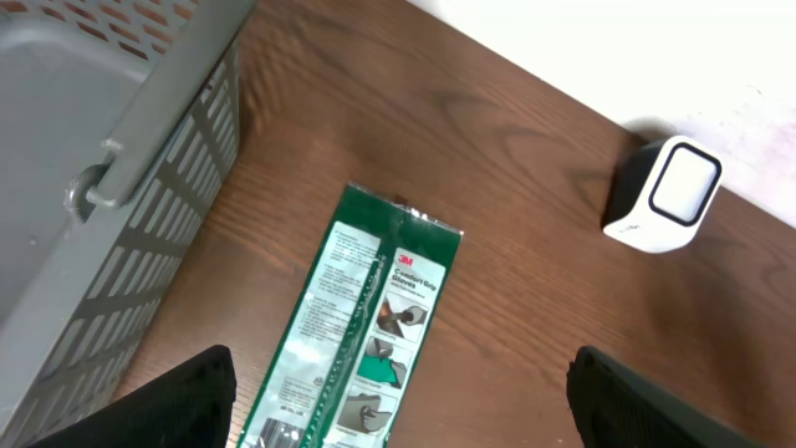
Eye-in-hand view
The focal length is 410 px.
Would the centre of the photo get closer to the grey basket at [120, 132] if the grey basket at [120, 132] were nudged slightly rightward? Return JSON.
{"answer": "yes"}
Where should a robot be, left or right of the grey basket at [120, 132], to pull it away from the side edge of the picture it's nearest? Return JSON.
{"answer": "right"}
